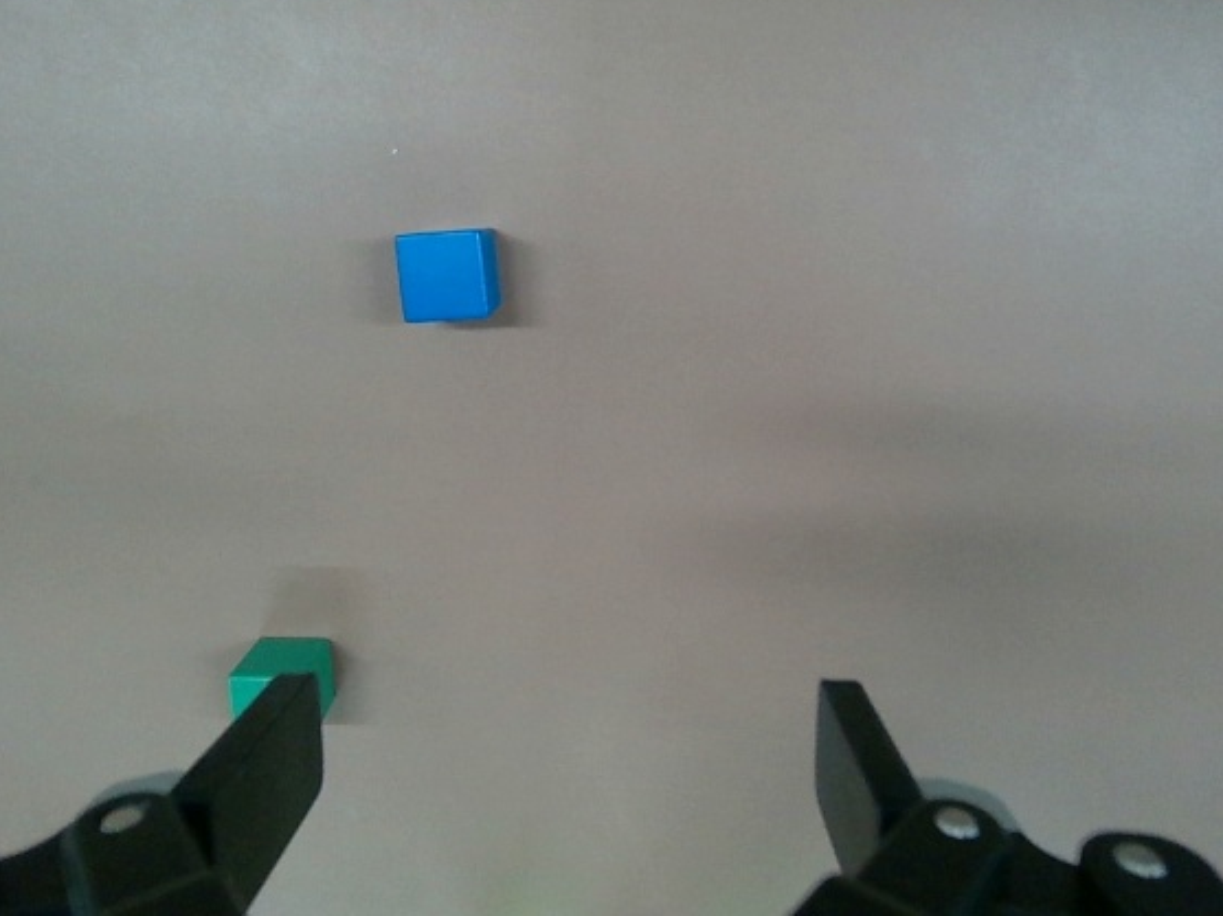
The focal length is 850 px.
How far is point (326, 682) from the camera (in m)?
0.557
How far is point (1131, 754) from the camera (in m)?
0.602
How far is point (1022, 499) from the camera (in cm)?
56.2
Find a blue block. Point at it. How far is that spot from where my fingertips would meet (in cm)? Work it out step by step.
Where the fingertips would meet: pixel (577, 701), depth ≈ 16.4 cm
Blue block: pixel (449, 280), depth ≈ 48.6 cm
Ahead = object depth - fingertip depth = 48.6 - 16.4 = 32.2 cm
Right of the fingertips ≈ -9.5 cm
Down from the fingertips ≈ -12.4 cm
Straight-line distance = √(ahead² + right² + down²) = √(32.2² + (-9.5)² + (-12.4)²) = 35.8 cm
